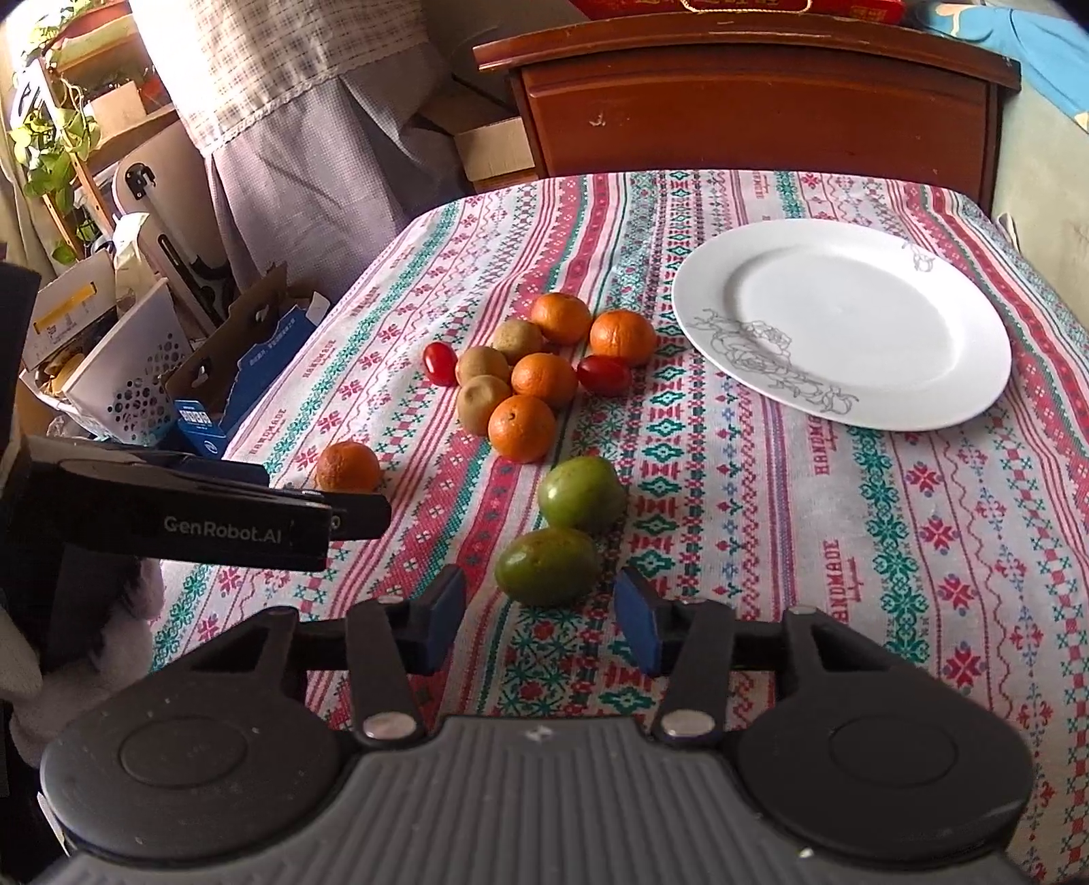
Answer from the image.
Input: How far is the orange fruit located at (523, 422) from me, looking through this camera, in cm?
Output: The depth is 21.6 cm.
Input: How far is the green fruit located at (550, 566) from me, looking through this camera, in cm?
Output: The depth is 16.5 cm.
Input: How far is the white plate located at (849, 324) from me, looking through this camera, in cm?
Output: The depth is 23.4 cm.
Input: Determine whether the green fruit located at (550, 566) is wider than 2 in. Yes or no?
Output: no
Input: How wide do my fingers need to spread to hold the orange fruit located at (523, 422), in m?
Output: 0.030 m or so.
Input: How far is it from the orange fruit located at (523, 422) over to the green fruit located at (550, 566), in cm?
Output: Around 7.3 cm, point to point.
